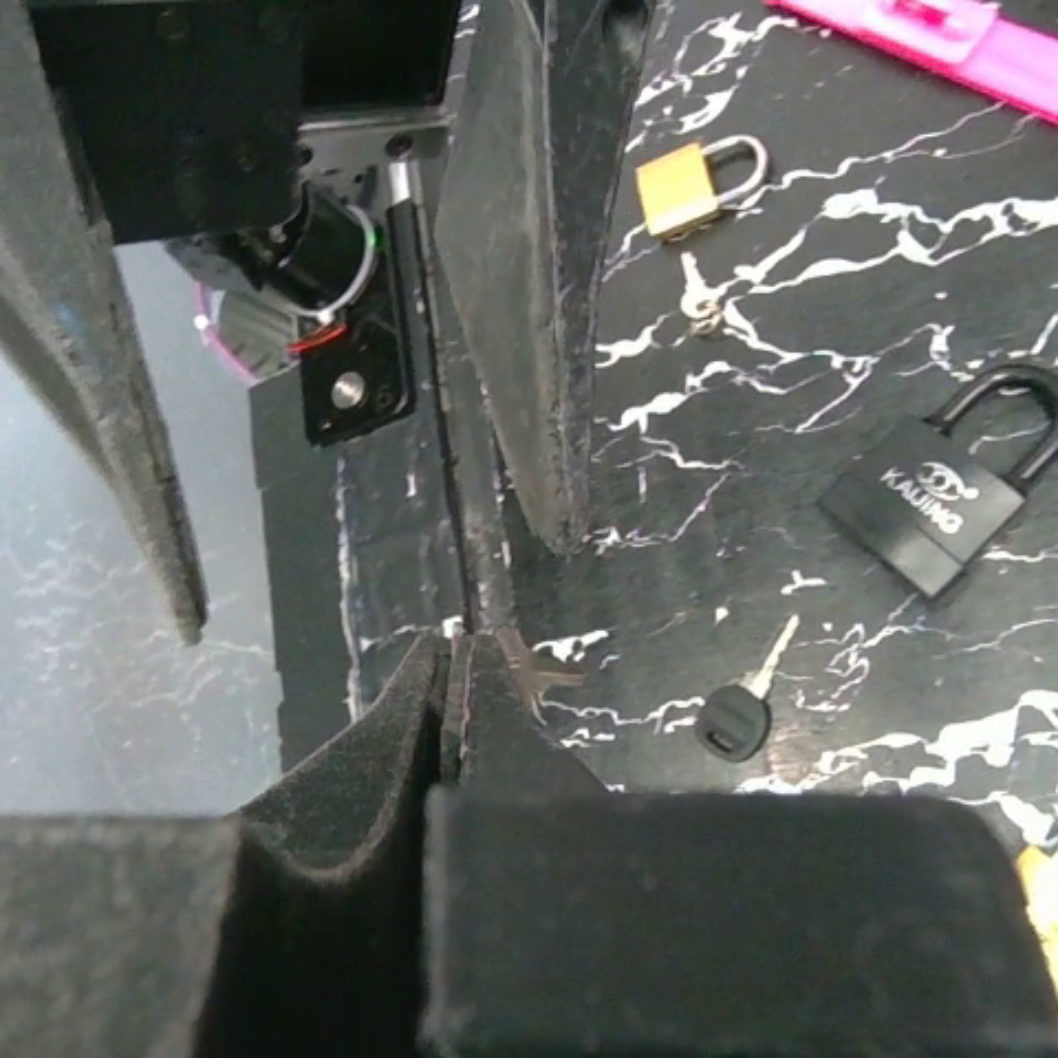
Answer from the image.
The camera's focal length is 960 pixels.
(1) Was the camera aimed too far left to have the black KAIJING padlock centred?
A. no
B. yes
Solution: B.
(2) Taking image rows numbered from the bottom, is the row of the key at pixel [732, 721] minus the row of the black KAIJING padlock negative or positive?
A. positive
B. negative
Solution: B.
(3) After rotating the image a quarter turn to the left, would the key at pixel [732, 721] sit below or above the black KAIJING padlock?
A. below
B. above
Solution: A.
(4) Would the key at pixel [732, 721] be on the left or right hand side of a person looking over the camera's shoulder?
A. right
B. left
Solution: A.
